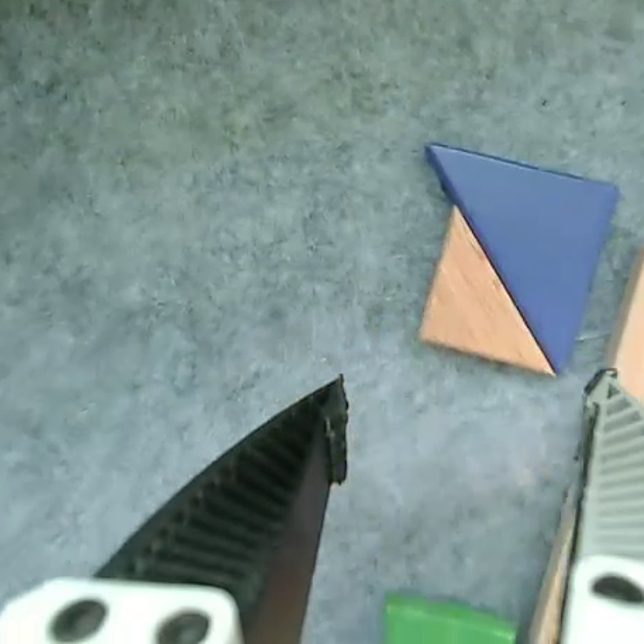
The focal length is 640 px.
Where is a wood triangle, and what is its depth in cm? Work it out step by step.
Pixel: (472, 316)
Endpoints: (423, 339), (506, 291)
Apparent size = √((506 - 423)² + (339 - 291)²) = 96 px
Real size ≈ 2.3 cm
Depth = focal length × real size / apparent size = 640 × 2.3 / 96 = 15.3 cm
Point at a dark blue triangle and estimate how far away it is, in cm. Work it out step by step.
Pixel: (539, 221)
Endpoints: (490, 260), (613, 186)
Apparent size = √((613 - 490)² + (260 - 186)²) = 144 px
Real size ≈ 3.3 cm
Depth = focal length × real size / apparent size = 640 × 3.3 / 144 = 14.7 cm
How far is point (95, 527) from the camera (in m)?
0.18
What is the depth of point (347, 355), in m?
0.17
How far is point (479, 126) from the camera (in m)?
0.16
